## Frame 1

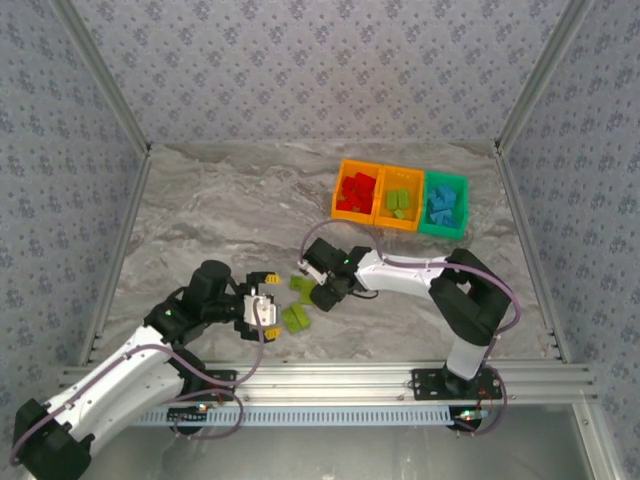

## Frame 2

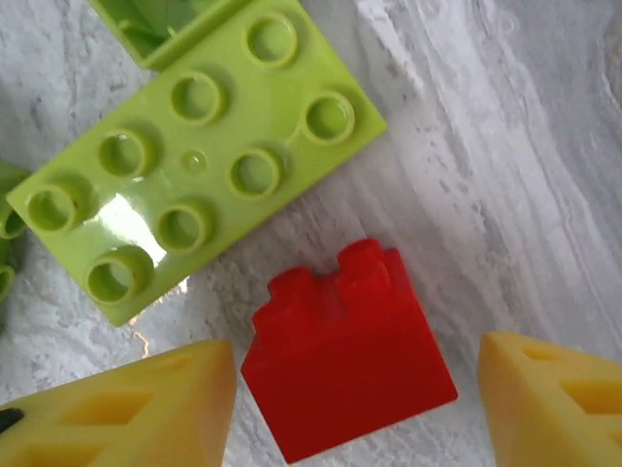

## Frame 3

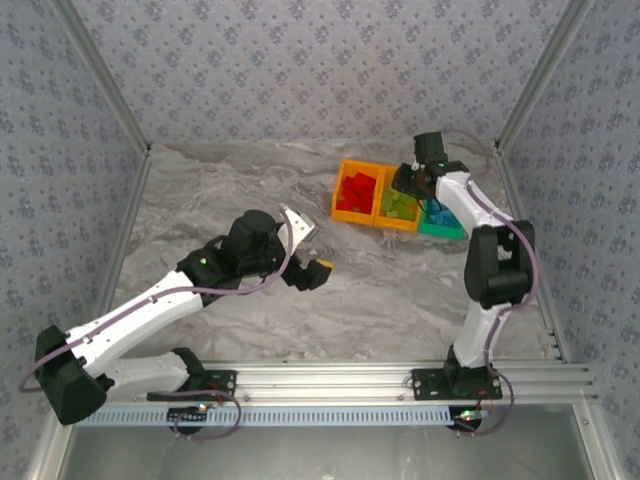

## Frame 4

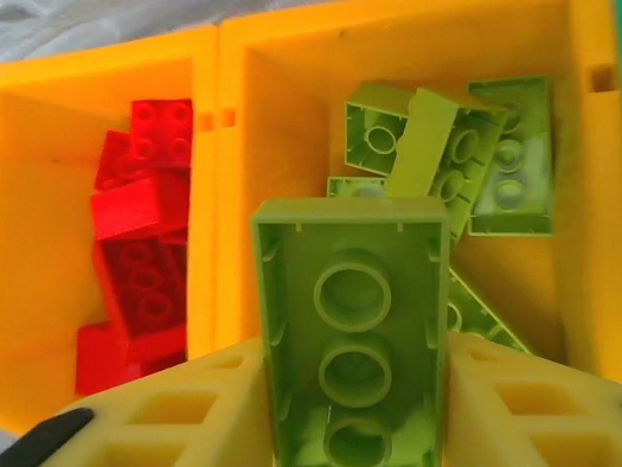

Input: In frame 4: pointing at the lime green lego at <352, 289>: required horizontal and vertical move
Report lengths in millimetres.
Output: 1 millimeter left and 21 millimeters up
